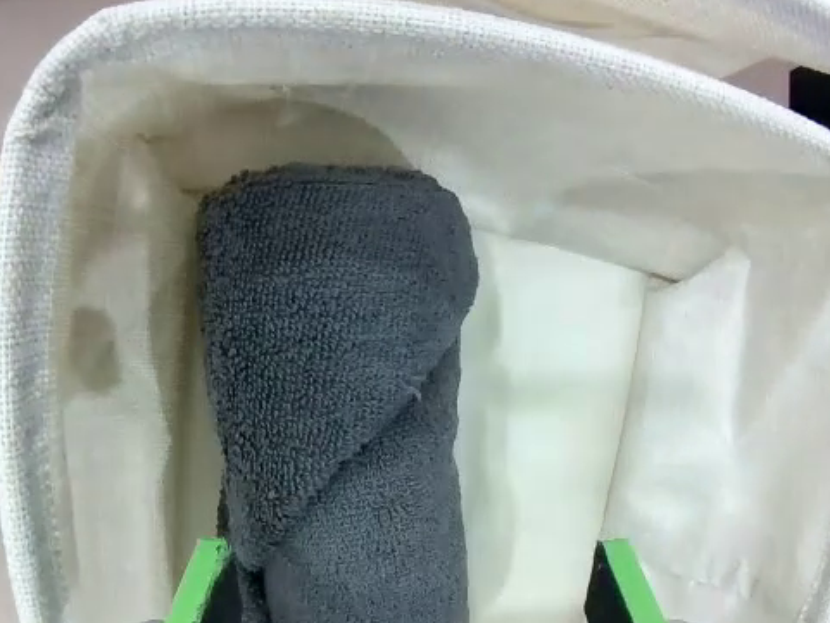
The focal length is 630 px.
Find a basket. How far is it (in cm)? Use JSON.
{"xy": [18, 325], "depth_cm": 10.0}
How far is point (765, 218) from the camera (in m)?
0.18
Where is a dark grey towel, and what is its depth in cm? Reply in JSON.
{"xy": [344, 447], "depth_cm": 16.3}
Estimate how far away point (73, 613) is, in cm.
12.2
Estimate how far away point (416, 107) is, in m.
0.14
